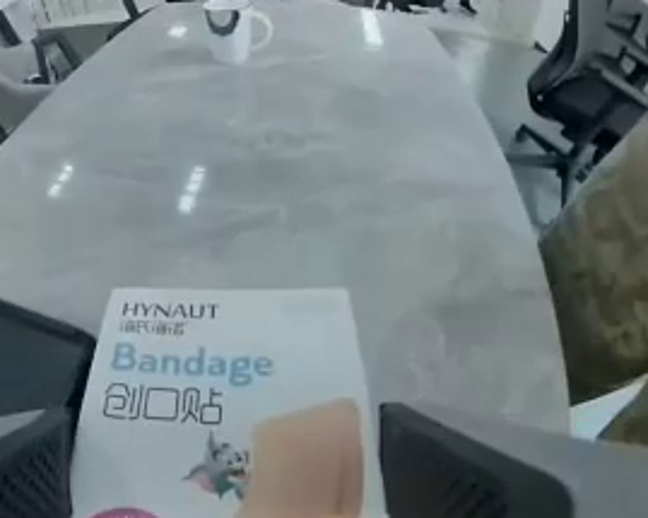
Looking through the camera, the spot at pixel (495, 222) is about 16 inches away.
From the lens, the spot at pixel (49, 372) is about 7 inches away.
The straight-line distance between the spot at pixel (473, 46) and the spot at pixel (162, 61) is 118 inches.
In camera coordinates, the spot at pixel (403, 138) has a depth of 18 inches.
